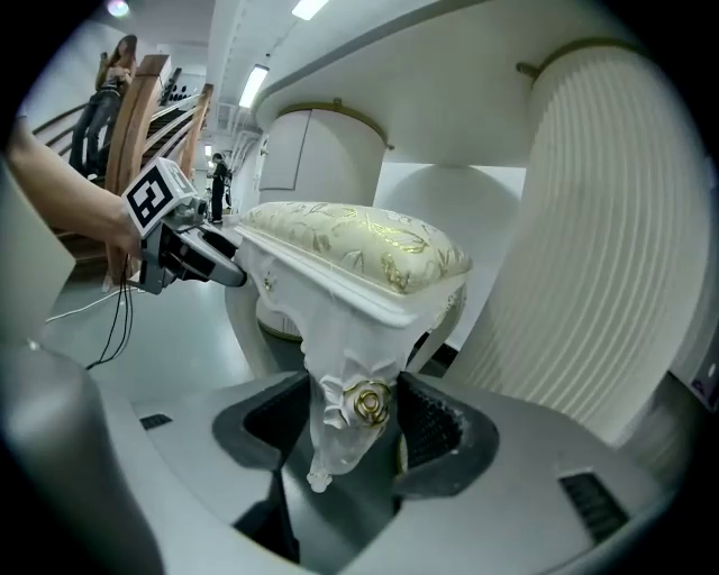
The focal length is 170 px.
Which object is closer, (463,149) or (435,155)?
(463,149)

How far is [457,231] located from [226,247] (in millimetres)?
656

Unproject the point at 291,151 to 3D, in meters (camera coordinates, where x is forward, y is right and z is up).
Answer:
(0.360, -0.180, 0.360)

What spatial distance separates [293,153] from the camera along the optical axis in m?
0.361

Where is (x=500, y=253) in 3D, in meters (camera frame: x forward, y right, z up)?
(0.437, 0.441, 0.106)

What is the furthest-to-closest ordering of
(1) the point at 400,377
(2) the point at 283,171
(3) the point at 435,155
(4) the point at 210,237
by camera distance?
(3) the point at 435,155
(2) the point at 283,171
(4) the point at 210,237
(1) the point at 400,377

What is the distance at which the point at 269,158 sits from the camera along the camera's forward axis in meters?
0.385

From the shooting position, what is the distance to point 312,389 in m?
0.104

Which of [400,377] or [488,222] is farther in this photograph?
[488,222]

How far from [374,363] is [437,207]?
0.667 m

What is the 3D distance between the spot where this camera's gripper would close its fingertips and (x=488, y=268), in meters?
0.578

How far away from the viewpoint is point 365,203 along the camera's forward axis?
50.7 cm

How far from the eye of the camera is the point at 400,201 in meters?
0.692

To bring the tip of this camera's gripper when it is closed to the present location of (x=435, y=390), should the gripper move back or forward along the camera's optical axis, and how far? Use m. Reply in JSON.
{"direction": "back", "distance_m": 0.032}

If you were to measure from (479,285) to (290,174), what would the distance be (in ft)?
2.196

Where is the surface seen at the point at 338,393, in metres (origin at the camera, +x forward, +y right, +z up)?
(0.093, -0.013, -0.065)

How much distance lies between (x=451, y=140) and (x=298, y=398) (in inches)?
25.40

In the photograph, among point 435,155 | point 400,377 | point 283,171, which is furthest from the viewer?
point 435,155

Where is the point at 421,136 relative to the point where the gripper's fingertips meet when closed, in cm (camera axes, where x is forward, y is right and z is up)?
(29.4, 19.8, 51.4)

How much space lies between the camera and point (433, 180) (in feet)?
1.863

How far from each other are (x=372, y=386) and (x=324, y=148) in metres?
0.502

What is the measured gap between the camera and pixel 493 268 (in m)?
0.463

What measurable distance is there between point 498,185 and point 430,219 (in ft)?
0.882

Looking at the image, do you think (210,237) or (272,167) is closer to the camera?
(210,237)

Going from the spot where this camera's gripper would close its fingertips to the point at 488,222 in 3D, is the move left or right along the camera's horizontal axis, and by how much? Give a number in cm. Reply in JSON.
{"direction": "right", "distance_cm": 42.5}

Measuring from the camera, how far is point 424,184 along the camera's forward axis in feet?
1.965

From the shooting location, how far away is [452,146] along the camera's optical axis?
39.4cm
